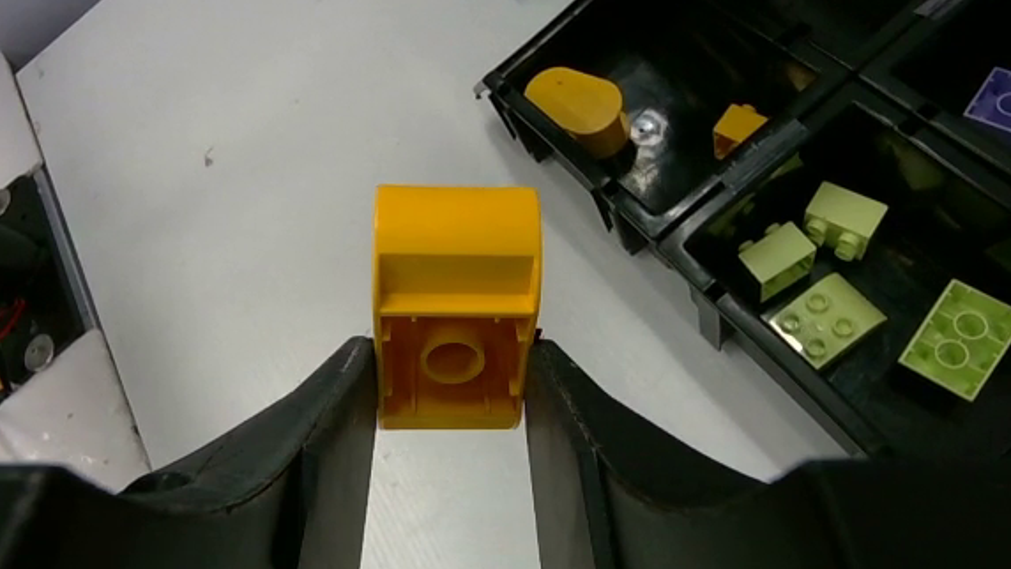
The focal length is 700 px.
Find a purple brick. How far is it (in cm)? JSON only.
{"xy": [995, 106], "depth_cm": 33.8}
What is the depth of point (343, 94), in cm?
53.1
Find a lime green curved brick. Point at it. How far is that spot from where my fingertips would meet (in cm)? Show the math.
Where the fingertips would meet: pixel (450, 352), depth: about 14.9 cm
Lime green curved brick: pixel (964, 338), depth: about 30.7 cm
Ahead = object depth - fingertip depth = 30.7 - 14.9 = 15.8 cm
Right of the fingertips: about 22.9 cm
Down from the fingertips: about 1.6 cm
Distance = sqrt(ahead^2 + right^2 + down^2) = sqrt(15.8^2 + 22.9^2 + 1.6^2) = 27.9 cm
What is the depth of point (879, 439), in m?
0.260
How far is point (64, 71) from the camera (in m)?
0.680
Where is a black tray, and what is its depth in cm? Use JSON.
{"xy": [953, 209], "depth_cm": 30.4}
